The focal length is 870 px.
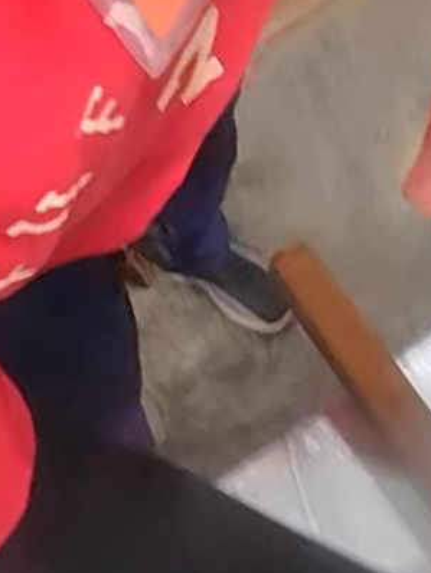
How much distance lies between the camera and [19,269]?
30.0cm

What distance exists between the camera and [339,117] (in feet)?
4.970

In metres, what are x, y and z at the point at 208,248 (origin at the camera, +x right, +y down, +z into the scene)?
(-0.009, -0.056, 1.247)

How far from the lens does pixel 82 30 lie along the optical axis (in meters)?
0.236

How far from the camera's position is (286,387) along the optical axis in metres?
1.357

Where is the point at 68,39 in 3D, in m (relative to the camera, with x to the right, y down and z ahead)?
(-0.039, -0.067, 0.234)

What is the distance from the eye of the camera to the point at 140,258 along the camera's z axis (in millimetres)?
660

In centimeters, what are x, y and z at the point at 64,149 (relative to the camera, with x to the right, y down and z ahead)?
(-4.4, -4.1, 25.6)

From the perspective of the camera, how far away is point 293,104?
1.528 metres

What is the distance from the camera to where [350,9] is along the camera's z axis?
160.1 centimetres

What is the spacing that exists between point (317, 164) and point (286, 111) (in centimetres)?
12.4

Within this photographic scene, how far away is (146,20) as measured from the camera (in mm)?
261

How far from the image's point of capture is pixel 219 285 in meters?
1.357

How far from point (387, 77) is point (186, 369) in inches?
25.15
